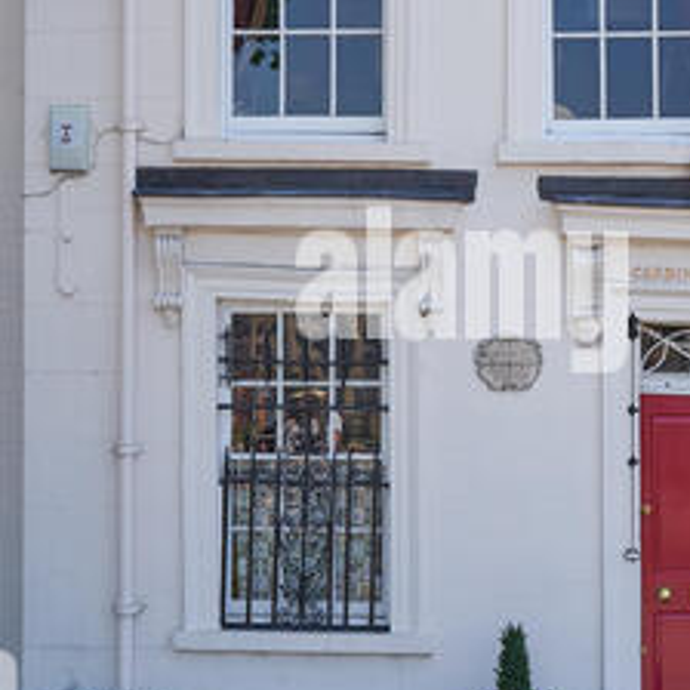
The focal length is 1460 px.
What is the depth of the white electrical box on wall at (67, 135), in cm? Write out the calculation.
Endpoints: (70, 105), (69, 175)
Actual size ~ 40.9 cm
Size in pixels = sqrt((70 - 69)**2 + (175 - 105)**2) = 70 px
Depth = focal length * actual size / size in pixels = 1460 * 40.9 / 70 = 853.1 cm
